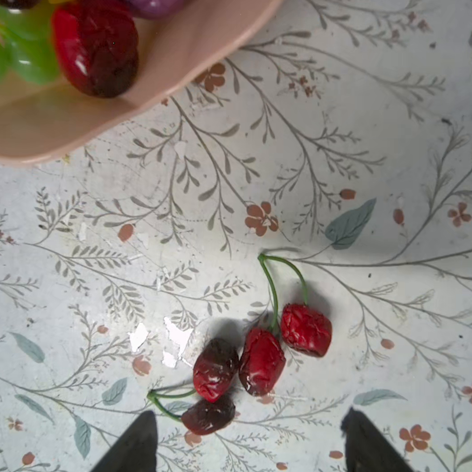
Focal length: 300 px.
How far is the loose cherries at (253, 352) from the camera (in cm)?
16.1
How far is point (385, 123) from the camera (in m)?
0.159
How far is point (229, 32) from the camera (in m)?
0.098
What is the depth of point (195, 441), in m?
0.199
